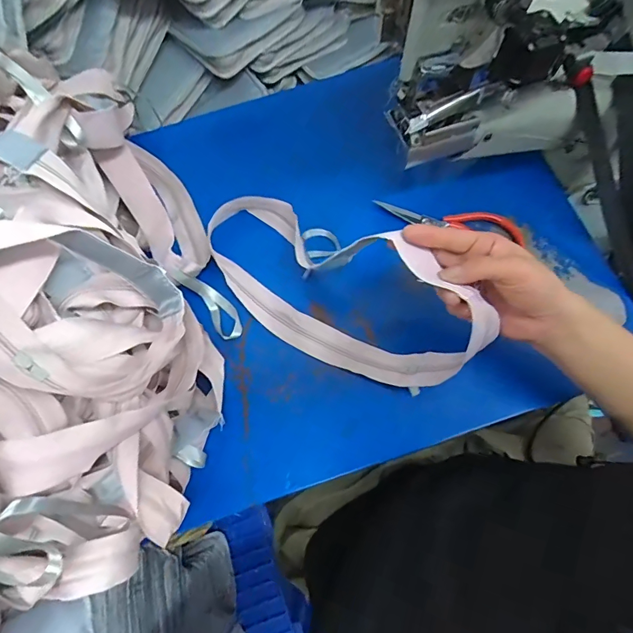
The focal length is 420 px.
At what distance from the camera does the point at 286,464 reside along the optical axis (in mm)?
470

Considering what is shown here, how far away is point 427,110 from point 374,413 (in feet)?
1.09

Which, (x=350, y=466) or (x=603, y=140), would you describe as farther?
(x=603, y=140)

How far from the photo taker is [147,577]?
20.05 inches

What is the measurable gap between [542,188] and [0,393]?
0.65 metres

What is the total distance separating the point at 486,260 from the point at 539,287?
0.05m

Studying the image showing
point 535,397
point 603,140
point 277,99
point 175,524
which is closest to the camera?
point 175,524

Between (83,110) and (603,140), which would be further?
(603,140)

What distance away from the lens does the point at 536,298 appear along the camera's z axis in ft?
1.23

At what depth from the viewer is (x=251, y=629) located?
0.78 metres

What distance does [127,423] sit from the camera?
325 mm

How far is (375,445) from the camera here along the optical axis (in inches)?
18.92

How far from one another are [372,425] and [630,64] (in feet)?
1.61

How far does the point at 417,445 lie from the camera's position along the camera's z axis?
0.48 meters

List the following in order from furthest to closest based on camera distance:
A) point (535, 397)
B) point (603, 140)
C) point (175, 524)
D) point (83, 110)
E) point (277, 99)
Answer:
point (277, 99)
point (603, 140)
point (535, 397)
point (83, 110)
point (175, 524)

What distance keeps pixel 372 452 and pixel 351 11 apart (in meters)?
0.84

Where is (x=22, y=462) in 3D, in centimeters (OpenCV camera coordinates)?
(-20.1, 10.0, 28.8)

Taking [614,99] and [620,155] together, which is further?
[620,155]

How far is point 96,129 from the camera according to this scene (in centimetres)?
43.8

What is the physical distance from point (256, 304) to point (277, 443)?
172 millimetres

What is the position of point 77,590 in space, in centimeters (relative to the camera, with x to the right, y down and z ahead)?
(-19.4, 22.2, 34.0)

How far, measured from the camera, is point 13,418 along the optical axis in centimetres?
28.3

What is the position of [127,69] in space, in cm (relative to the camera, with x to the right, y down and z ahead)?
(-30.2, -39.5, 67.3)
